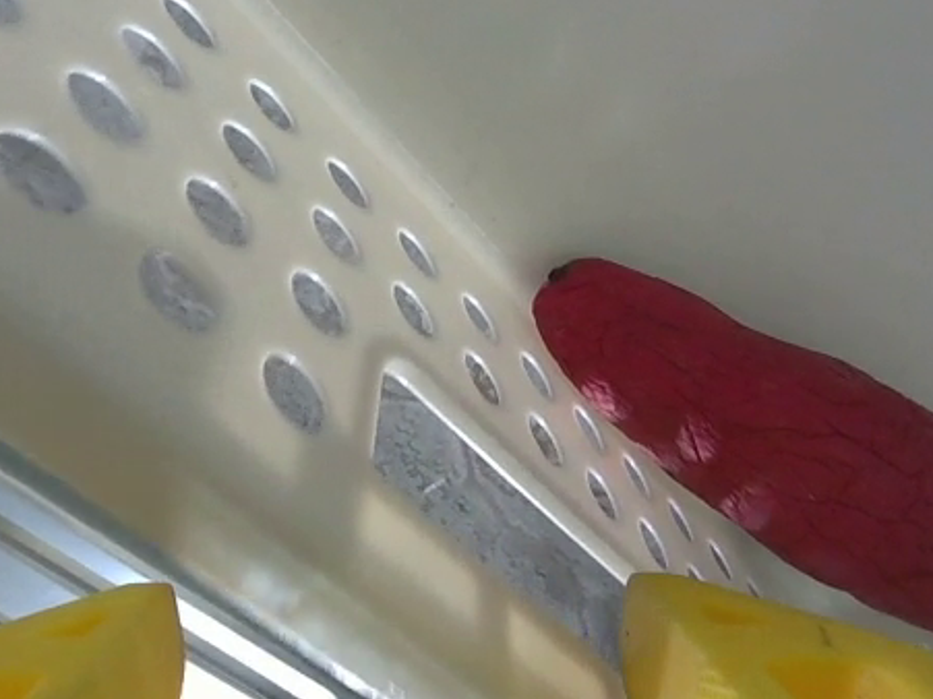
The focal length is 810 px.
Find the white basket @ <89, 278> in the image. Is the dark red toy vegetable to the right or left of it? right
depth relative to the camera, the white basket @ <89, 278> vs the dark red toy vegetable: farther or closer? closer
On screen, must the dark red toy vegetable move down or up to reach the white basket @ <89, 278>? up
